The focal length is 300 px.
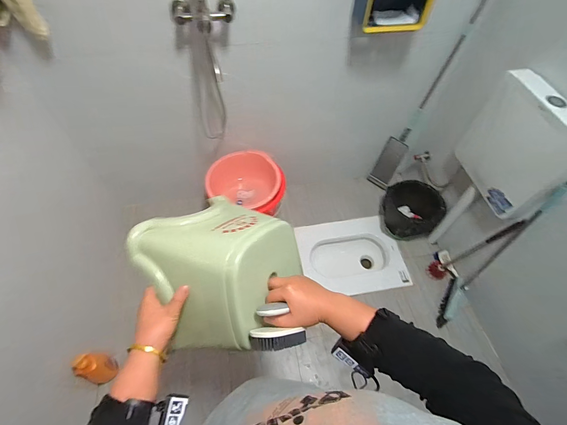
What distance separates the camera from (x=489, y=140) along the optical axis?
3.554ft

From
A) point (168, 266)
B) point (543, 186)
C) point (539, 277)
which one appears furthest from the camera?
point (539, 277)

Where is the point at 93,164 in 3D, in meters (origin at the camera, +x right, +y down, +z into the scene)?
(-0.754, -0.188, 1.173)

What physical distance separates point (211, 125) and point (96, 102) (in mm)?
417

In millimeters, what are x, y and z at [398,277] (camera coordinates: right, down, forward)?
(580, 330, 1497)

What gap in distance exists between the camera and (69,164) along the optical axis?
110.1 centimetres

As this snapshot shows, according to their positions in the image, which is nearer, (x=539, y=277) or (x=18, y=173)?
(x=18, y=173)

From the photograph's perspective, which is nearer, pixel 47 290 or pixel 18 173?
pixel 18 173

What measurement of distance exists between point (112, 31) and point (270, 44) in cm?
60.8

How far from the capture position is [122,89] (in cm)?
110.4

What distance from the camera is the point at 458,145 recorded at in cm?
126.5

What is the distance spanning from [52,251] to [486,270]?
1.718m

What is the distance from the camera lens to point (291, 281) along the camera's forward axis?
49.9 centimetres

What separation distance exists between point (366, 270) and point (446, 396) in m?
1.296

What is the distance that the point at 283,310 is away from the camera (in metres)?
0.468

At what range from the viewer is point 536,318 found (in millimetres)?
1073

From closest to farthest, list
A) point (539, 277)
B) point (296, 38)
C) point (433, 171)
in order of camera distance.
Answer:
point (539, 277) → point (296, 38) → point (433, 171)

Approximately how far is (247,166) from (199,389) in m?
0.949

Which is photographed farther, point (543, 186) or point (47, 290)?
point (47, 290)

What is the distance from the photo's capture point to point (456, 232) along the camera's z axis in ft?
4.516

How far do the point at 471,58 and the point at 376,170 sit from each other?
68.3cm

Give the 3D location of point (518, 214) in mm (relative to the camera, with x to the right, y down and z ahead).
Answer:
(829, 8, 1043)

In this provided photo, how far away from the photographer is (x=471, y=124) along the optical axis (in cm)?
115.4
